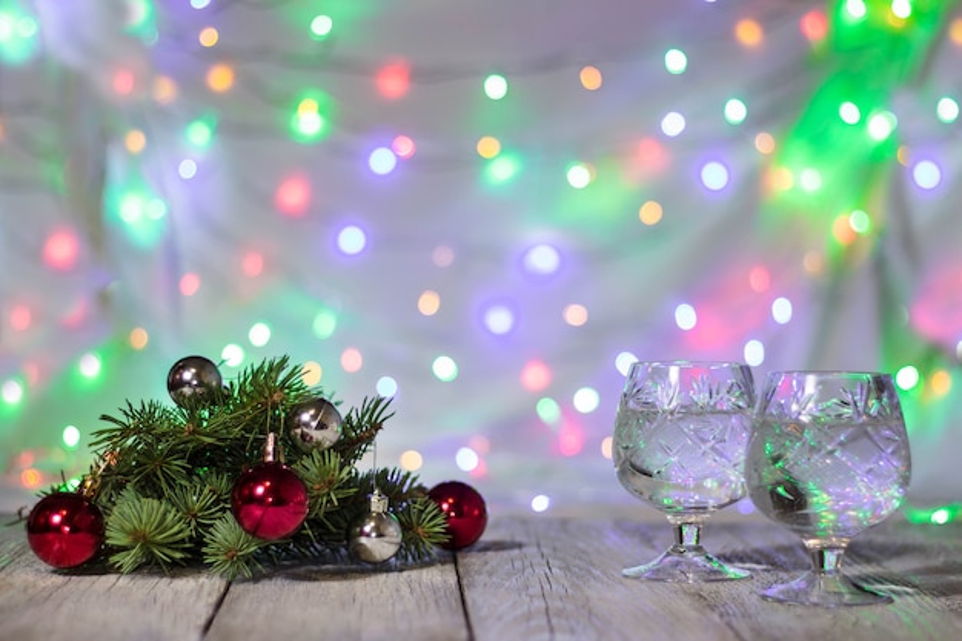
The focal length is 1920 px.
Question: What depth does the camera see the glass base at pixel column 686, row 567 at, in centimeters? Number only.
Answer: 104.3

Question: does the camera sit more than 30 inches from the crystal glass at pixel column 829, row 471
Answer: yes

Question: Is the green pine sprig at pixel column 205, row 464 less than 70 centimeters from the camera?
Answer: no

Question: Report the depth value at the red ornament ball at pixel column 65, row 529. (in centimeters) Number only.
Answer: 101.7

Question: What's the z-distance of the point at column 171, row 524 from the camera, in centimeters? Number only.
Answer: 103.0

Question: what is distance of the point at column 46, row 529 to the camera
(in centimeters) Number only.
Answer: 101.7

